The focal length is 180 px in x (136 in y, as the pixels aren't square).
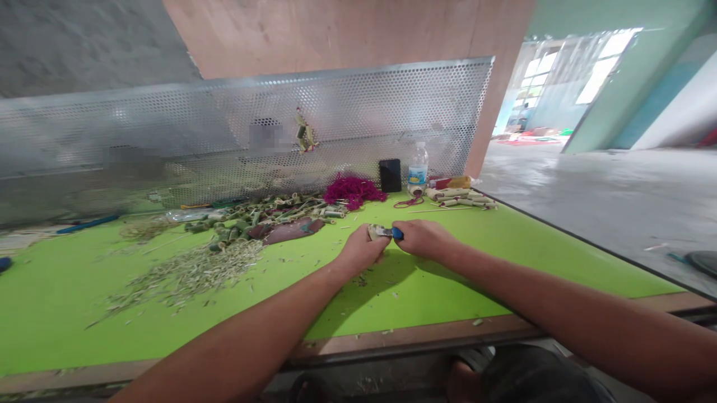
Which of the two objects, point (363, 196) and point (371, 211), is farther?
point (363, 196)

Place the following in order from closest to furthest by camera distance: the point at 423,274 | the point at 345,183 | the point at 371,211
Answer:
the point at 423,274
the point at 371,211
the point at 345,183

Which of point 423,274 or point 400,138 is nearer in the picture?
point 423,274

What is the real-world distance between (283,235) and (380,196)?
1.219 ft

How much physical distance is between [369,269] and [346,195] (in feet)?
1.197

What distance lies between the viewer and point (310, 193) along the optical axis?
2.460ft

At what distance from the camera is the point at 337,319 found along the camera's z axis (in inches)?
10.35

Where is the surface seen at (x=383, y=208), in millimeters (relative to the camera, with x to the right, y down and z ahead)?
(93, 27, 605)

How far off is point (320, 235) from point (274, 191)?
42.8 centimetres

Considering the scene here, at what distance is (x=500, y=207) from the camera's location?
526 mm

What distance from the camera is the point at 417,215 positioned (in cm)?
54.0

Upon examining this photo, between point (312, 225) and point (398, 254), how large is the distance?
0.851 feet

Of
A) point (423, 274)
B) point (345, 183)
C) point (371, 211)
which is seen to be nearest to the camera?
point (423, 274)

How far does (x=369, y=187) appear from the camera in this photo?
65.4 cm

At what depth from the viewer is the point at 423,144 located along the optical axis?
2.009 feet

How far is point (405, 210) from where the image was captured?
1.884ft

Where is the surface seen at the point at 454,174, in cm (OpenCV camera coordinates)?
(39.6, -15.1, 71.6)

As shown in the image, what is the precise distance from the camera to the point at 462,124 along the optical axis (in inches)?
24.08

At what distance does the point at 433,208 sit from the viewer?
571mm

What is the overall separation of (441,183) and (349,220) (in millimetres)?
401

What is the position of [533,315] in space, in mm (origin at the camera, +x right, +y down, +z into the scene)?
(225, 191, 223)

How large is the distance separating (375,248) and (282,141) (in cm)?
129.9

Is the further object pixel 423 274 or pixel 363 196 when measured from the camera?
pixel 363 196
